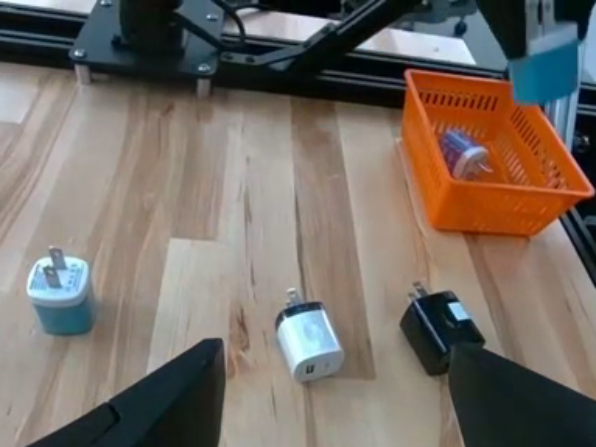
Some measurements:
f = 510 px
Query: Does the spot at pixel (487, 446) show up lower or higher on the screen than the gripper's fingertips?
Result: lower
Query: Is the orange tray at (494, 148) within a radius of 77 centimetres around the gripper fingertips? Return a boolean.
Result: true
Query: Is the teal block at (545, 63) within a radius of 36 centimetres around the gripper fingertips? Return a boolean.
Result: true
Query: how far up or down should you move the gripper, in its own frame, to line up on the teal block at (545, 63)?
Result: up: 7.5 centimetres
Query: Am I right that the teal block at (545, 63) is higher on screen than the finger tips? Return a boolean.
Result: true
